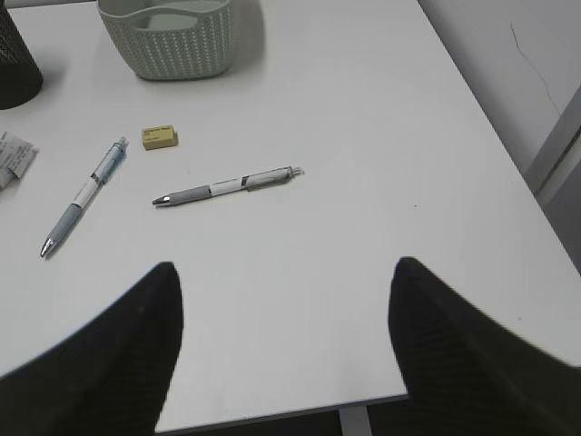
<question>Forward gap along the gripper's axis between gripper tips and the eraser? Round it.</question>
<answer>The eraser: 35 centimeters.</answer>
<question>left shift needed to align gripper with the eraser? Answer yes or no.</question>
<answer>yes</answer>
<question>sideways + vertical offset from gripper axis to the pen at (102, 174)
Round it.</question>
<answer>The gripper should go 17 centimeters left and 8 centimeters down.</answer>
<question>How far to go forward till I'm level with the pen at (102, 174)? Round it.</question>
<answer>Approx. 31 centimeters.</answer>
